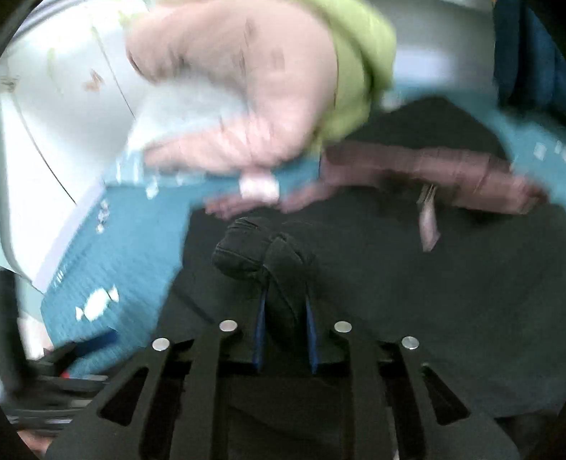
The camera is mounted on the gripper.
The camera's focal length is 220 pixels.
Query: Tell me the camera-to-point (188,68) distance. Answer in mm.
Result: approximately 373 millimetres
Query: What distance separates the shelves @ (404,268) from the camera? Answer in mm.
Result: not visible
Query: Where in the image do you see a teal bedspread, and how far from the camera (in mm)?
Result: (113,247), 445 millimetres
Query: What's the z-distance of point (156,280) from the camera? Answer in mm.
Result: approximately 356 millimetres
